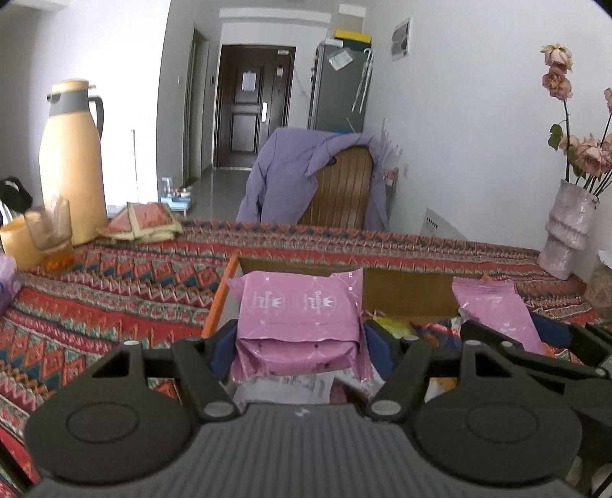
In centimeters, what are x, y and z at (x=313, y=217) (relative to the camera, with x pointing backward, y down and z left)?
(-114.7, -15.4, -3.9)

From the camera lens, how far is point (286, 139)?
1.060 m

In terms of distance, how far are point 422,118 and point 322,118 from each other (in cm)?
142.7

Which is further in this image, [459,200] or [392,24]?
[392,24]

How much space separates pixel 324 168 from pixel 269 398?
3.304ft

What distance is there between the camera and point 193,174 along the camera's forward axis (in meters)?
3.620

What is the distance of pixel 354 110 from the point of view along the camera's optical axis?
8.740 ft

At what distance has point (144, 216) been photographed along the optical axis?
19.19 inches

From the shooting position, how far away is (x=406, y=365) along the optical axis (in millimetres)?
80

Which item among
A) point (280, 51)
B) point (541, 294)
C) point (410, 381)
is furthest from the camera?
point (280, 51)

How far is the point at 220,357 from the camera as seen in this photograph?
107mm

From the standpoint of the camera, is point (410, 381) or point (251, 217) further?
point (251, 217)

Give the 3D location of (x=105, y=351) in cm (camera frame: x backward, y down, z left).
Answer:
(-23.4, 10.0, 20.6)

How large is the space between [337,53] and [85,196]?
2.831 metres

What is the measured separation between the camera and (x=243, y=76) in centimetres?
379.4

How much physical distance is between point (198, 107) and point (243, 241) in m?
3.700

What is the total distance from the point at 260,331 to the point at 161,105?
2.779m

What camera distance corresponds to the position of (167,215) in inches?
20.00

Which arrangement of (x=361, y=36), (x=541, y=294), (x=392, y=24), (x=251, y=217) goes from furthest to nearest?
(x=361, y=36) > (x=392, y=24) > (x=251, y=217) > (x=541, y=294)

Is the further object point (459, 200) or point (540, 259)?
point (459, 200)

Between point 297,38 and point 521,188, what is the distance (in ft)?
13.833

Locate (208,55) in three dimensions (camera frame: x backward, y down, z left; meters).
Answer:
(-3.077, -2.744, 1.310)

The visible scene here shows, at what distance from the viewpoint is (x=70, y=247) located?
1.120ft
